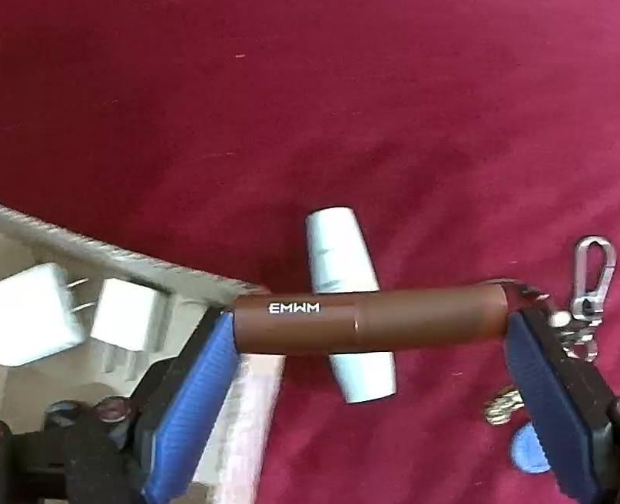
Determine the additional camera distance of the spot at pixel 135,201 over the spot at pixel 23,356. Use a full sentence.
Measured from the camera, the spot at pixel 135,201 sits behind the spot at pixel 23,356 by 1.5in.
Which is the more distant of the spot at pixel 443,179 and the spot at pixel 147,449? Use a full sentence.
When the spot at pixel 443,179 and the spot at pixel 147,449 are compared by camera distance, the farther is the spot at pixel 443,179.
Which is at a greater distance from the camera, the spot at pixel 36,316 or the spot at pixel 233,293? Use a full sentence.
Between the spot at pixel 36,316 and the spot at pixel 233,293, the greater distance from the camera belongs to the spot at pixel 36,316.
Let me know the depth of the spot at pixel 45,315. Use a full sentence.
From the lens, the spot at pixel 45,315 is about 8.2in away.
